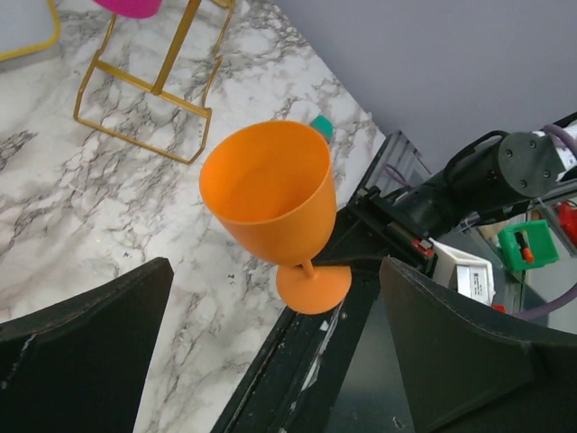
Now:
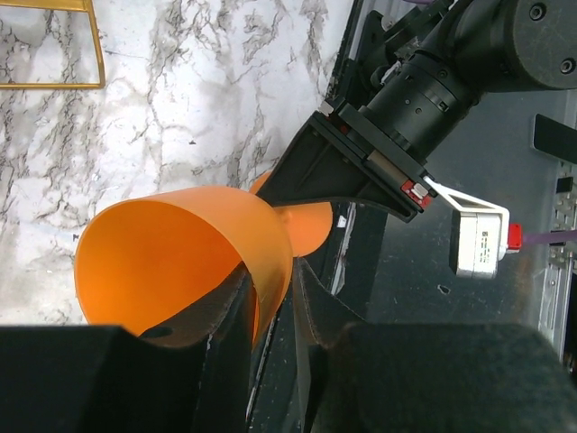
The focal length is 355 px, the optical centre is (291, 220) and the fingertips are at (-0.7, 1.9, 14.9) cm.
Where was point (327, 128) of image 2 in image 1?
[359, 209]
